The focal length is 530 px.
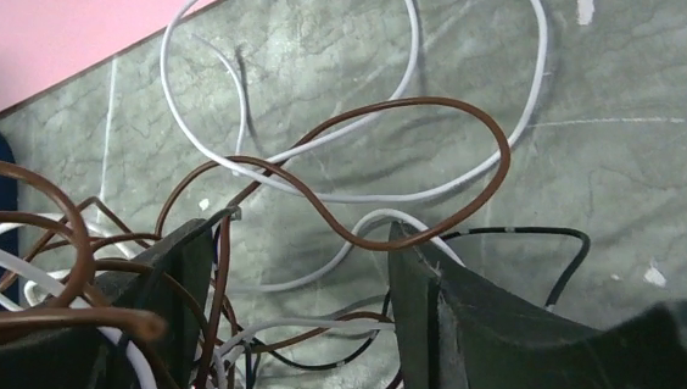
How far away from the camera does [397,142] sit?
6.01 inches

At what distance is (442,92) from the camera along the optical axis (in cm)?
14.6

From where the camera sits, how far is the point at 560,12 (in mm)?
132

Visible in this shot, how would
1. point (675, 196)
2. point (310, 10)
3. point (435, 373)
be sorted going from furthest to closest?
point (310, 10) → point (675, 196) → point (435, 373)

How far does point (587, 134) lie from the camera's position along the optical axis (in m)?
0.133

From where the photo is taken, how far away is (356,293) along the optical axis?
0.534 feet

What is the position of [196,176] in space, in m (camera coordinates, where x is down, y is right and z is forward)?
(-0.006, -0.051, 0.181)

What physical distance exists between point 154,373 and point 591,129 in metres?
0.114

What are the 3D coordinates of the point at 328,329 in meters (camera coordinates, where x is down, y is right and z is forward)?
(0.042, -0.005, 0.168)

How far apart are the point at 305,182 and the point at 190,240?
0.050 metres

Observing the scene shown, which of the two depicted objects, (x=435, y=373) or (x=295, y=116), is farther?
(x=295, y=116)

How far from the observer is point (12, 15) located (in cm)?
20.6

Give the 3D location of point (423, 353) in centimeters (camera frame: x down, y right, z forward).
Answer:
(2.9, 1.4, 9.8)

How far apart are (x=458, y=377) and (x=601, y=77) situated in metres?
0.091

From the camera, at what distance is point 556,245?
0.139 m

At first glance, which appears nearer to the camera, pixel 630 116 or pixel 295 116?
pixel 630 116

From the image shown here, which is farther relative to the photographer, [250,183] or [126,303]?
[250,183]

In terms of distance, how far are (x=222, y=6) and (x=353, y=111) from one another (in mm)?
59

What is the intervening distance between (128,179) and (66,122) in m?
0.039

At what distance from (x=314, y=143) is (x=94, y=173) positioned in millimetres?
97

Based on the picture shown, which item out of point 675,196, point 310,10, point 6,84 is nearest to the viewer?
point 675,196

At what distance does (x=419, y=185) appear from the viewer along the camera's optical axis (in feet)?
0.497

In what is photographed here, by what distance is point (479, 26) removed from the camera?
14.0cm
